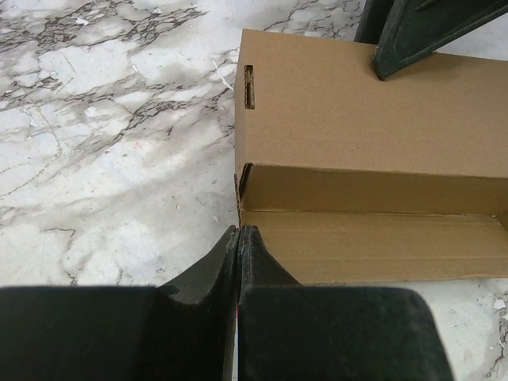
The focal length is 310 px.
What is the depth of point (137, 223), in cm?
18.0
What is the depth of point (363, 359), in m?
0.030
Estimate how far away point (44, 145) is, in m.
0.188
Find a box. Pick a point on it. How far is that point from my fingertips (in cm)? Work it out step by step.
Where the fingertips would meet: pixel (241, 233), depth ≈ 14.9 cm
Box: pixel (371, 178), depth ≈ 15.8 cm
Forward = object depth − fingertip depth = 15.8 − 14.9 = 0.9 cm
Right of the fingertips ≈ 6.5 cm
Down from the fingertips ≈ -2.6 cm
Straight-line distance = √(forward² + right² + down²) = √(0.9² + 6.5² + (-2.6)²) = 7.1 cm
